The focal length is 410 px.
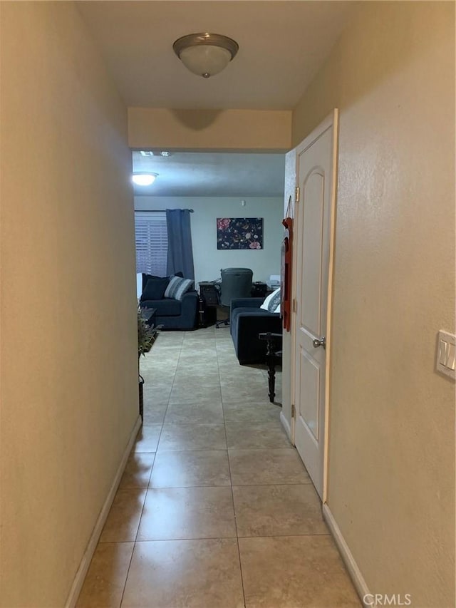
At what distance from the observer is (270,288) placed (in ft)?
25.0

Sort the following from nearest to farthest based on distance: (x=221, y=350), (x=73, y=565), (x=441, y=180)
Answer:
(x=441, y=180) → (x=73, y=565) → (x=221, y=350)

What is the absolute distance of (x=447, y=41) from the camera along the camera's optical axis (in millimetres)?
1027

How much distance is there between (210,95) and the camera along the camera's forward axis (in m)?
2.52

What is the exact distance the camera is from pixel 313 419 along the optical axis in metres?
2.35

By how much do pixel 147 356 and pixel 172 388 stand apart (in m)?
1.33

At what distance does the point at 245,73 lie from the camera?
2.23 m

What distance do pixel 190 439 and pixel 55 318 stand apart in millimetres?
1852

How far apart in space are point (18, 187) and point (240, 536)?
177 centimetres

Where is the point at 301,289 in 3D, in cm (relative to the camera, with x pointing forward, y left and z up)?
(256, -46, 9)

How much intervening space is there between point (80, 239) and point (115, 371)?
0.93 meters

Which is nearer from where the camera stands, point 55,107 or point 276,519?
point 55,107

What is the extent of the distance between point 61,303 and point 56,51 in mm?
865

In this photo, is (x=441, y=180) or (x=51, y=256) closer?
(x=441, y=180)

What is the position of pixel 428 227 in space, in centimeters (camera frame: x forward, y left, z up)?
(112, -54, 21)

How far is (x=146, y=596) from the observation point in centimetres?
162

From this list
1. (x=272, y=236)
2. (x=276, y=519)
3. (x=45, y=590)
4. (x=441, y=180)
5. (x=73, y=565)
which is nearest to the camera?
(x=441, y=180)

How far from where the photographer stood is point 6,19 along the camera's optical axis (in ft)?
3.50

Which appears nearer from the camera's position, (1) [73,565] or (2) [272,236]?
(1) [73,565]

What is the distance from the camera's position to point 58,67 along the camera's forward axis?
4.75 feet

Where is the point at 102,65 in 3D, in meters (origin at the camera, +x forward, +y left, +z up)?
(2.06, 0.62, 1.19)

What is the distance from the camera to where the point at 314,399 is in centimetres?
231

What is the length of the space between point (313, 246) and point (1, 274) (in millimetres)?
1651
